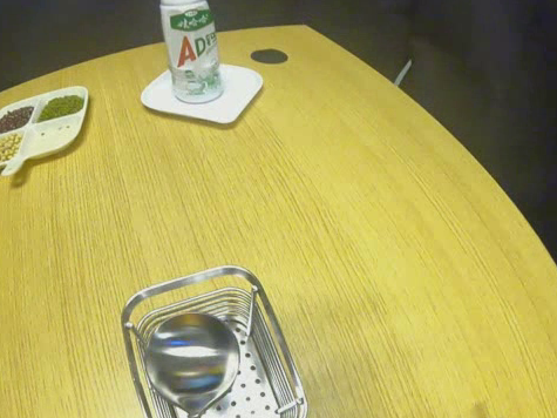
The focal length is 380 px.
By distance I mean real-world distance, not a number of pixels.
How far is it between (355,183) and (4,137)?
445 mm

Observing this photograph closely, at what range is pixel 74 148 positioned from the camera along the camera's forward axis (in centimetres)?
41.0

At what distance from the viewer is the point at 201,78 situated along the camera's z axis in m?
0.431

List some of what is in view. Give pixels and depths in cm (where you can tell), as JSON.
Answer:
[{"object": "white coaster", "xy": [235, 98], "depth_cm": 46.5}, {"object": "wire holder", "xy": [248, 411]}, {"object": "bottle", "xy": [191, 41], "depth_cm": 38.3}, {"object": "spoon", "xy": [191, 364]}, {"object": "counter", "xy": [378, 217], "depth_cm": 36.1}]

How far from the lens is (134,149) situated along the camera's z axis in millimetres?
407

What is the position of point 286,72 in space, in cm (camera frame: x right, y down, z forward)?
(2.2, -23.9, 53.8)

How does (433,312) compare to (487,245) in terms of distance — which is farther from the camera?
(487,245)

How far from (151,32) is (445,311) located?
0.626 metres

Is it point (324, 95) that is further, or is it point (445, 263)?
point (324, 95)

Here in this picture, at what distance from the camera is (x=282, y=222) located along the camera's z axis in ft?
1.131

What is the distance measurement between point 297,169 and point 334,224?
84mm

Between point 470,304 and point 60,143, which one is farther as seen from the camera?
point 60,143

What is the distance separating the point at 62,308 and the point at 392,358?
274 mm

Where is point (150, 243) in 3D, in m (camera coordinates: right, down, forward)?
(-0.112, 0.033, 0.319)

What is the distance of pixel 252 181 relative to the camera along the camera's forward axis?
0.379 metres

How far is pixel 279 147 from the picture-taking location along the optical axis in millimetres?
418

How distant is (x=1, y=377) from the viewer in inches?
8.37

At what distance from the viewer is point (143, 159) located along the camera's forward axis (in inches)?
15.57
